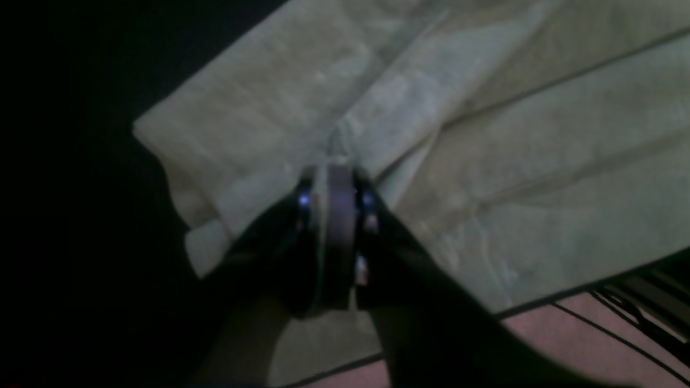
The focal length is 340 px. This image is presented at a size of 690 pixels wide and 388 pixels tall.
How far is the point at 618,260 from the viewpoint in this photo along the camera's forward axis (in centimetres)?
17.0

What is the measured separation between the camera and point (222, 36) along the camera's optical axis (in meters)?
0.157

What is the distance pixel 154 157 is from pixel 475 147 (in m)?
0.159

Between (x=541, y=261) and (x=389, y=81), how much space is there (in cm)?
11.6

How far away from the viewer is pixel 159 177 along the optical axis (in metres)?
0.173

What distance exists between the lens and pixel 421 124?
152 mm

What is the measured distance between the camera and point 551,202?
165mm

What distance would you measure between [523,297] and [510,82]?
0.352ft

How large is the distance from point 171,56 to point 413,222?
5.60 inches

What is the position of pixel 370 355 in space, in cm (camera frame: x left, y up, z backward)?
(-1.4, -9.0, -18.6)

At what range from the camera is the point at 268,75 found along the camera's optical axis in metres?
0.159

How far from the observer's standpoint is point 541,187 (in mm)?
164

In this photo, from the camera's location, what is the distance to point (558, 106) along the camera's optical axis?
0.157 m

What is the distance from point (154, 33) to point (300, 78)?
0.072 meters

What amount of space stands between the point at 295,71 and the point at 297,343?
0.470 feet

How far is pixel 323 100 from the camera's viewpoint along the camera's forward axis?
6.29 inches

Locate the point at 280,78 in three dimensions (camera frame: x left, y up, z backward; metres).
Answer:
(0.030, 0.054, -0.159)

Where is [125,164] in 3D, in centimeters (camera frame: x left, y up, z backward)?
(11.5, 1.6, -17.2)
